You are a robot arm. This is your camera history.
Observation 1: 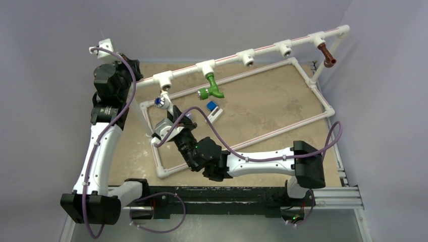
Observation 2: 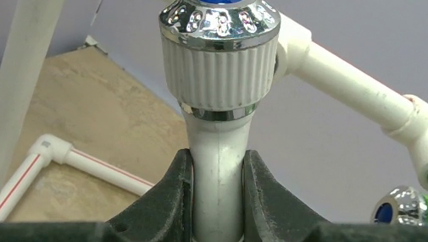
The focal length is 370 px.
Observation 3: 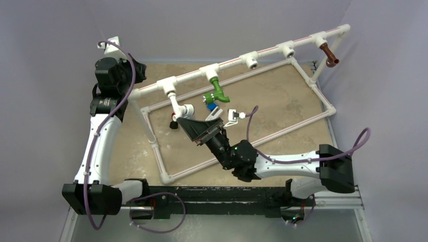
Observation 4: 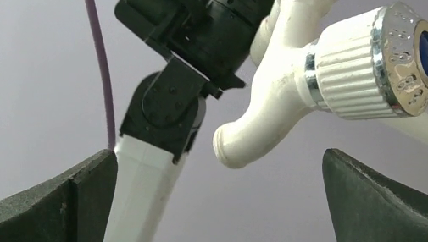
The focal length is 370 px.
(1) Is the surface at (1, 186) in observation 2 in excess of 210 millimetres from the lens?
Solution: Yep.
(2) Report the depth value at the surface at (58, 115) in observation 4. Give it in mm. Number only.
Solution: 661
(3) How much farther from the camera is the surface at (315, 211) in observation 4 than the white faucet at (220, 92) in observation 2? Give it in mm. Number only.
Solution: 503
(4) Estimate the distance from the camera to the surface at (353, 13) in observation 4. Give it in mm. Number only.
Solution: 613
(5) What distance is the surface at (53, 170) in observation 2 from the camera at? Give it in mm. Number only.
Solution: 540
